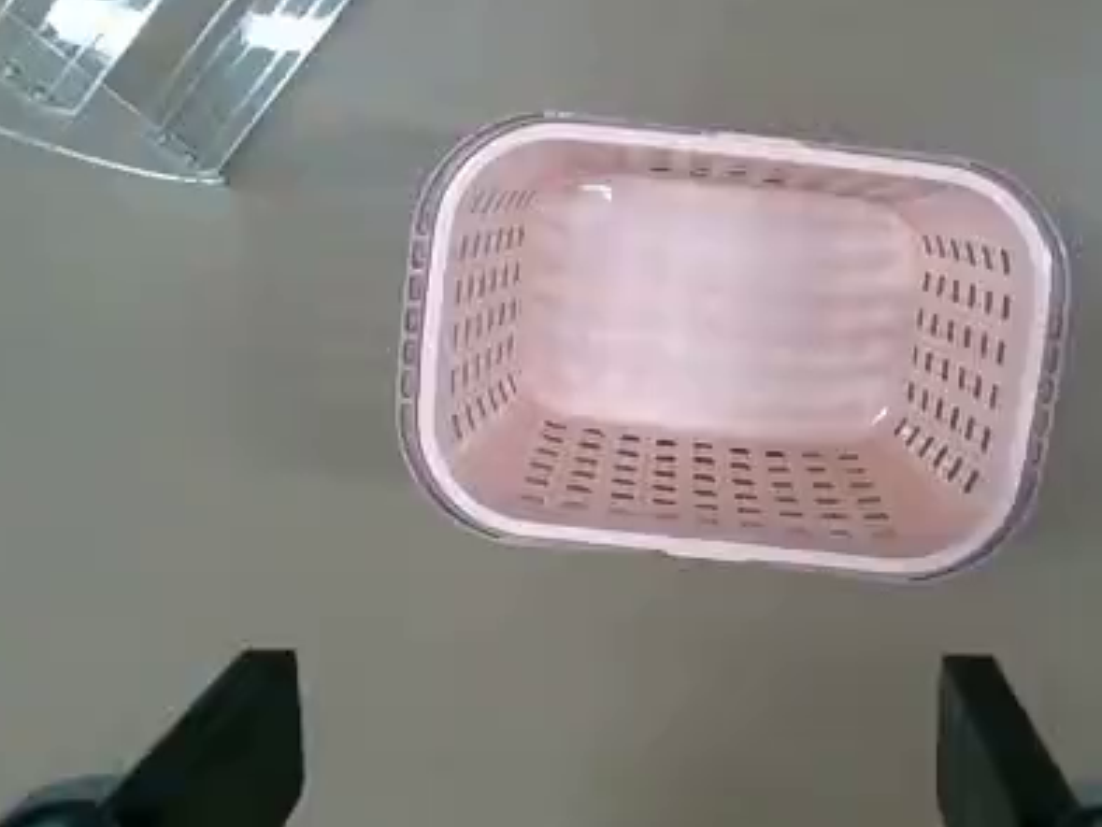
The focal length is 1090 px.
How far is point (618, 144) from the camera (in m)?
0.492
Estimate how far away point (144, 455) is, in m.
0.674
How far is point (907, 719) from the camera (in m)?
0.707
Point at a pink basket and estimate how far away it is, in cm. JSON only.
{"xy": [708, 346], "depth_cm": 66.7}
